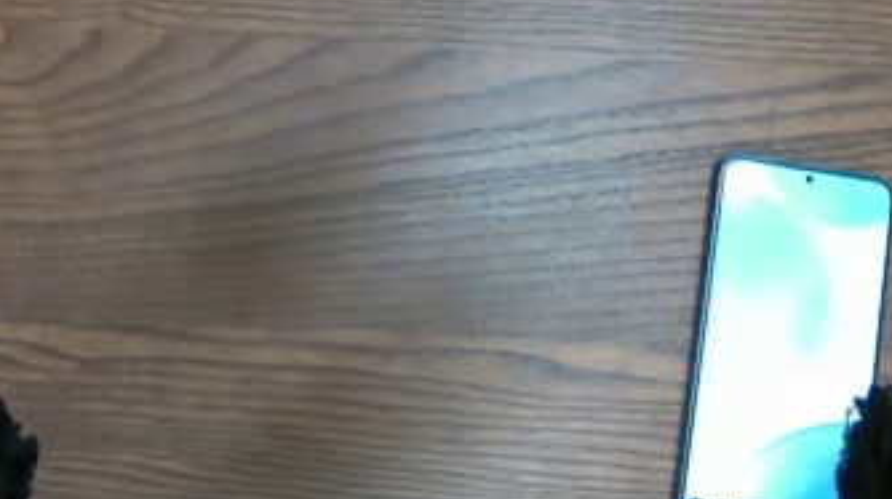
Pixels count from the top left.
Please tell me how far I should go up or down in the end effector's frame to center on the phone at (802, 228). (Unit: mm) 119 millimeters down
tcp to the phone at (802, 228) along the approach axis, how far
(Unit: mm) 236 millimeters
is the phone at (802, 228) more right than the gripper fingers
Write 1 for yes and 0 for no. 1
